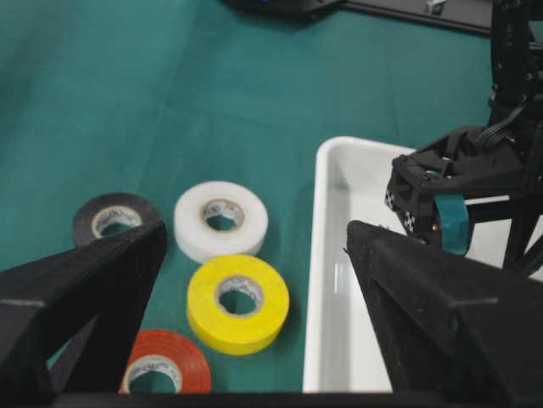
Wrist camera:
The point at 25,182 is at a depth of 44.8 centimeters.
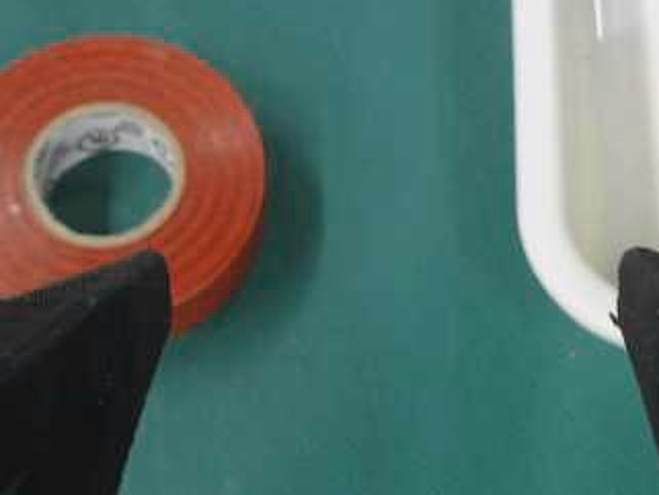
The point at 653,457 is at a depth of 29.3 centimeters.
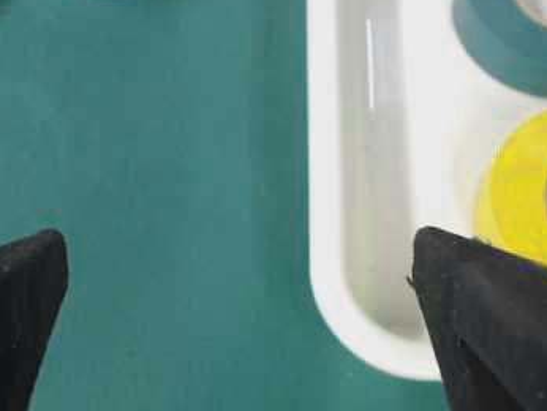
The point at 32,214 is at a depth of 32.5 centimeters.
